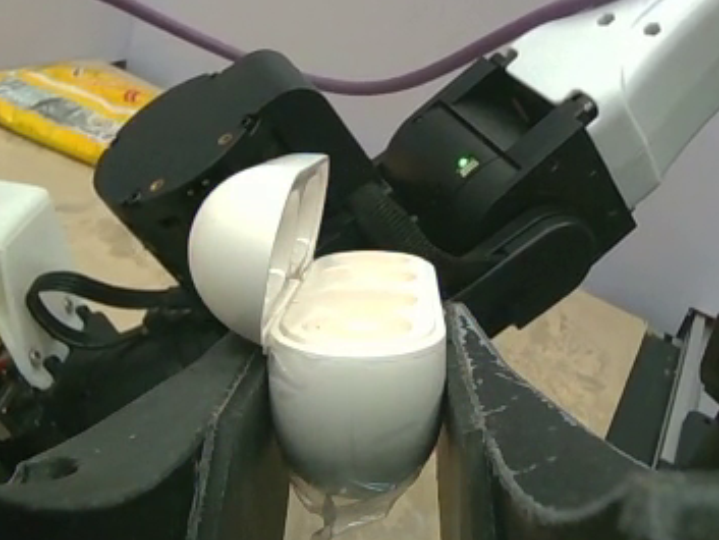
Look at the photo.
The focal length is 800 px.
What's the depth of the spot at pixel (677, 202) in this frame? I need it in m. 0.747 m
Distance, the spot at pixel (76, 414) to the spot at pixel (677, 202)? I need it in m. 0.634 m
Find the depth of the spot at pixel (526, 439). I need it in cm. 8.5 cm
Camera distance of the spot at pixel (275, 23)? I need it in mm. 887 mm
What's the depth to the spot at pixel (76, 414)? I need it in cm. 26.5 cm
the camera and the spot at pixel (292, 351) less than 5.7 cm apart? no
